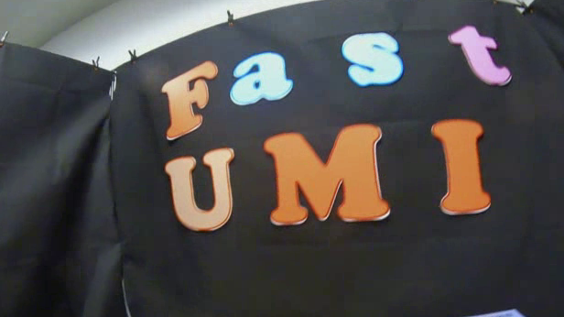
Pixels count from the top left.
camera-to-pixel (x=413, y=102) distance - 85.4 centimeters
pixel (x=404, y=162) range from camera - 82.5 centimeters
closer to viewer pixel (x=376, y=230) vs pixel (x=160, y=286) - pixel (x=376, y=230)
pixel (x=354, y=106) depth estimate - 91.8 centimeters
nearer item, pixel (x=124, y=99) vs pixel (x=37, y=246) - pixel (x=37, y=246)
